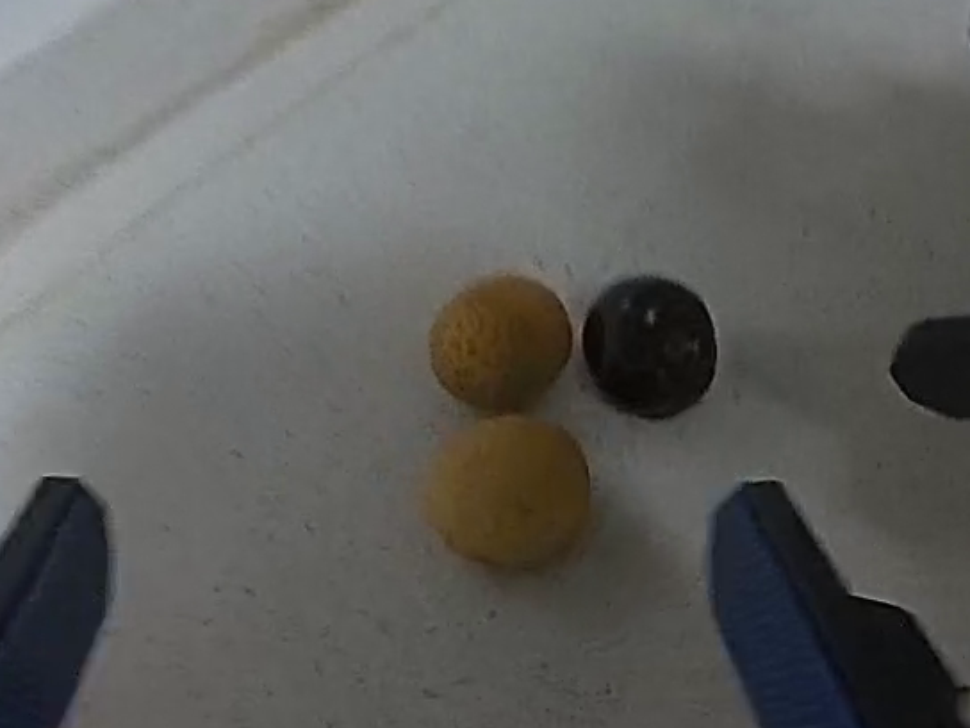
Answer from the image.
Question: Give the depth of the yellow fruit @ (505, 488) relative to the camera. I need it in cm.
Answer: 18.1

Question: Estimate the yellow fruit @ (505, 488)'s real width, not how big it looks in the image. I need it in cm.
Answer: 2.9

